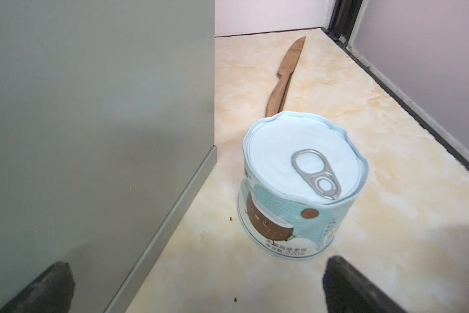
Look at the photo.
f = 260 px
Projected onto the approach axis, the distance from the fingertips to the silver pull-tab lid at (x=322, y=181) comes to 60 millimeters.
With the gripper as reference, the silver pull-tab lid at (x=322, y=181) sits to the right.
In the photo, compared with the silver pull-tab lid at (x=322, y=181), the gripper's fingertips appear lower.
